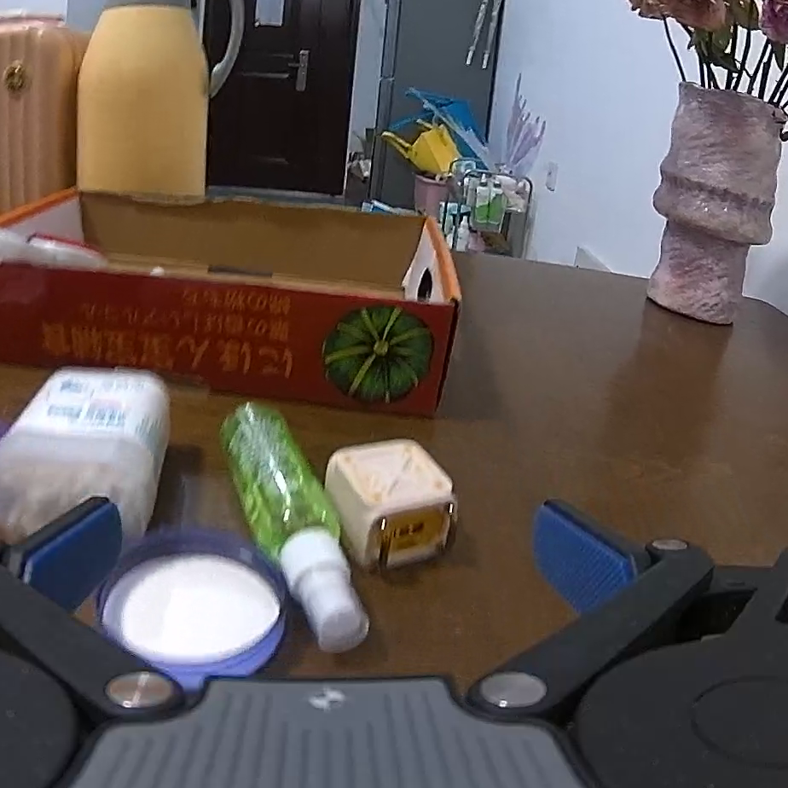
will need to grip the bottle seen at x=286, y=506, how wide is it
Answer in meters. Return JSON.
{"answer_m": 0.032}

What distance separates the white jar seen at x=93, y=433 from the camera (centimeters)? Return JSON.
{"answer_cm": 23.6}

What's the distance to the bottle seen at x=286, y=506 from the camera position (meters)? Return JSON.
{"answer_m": 0.234}

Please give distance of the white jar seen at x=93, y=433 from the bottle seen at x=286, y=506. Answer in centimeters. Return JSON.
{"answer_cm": 8.1}

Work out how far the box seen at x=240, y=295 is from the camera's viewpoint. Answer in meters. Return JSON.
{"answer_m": 0.332}

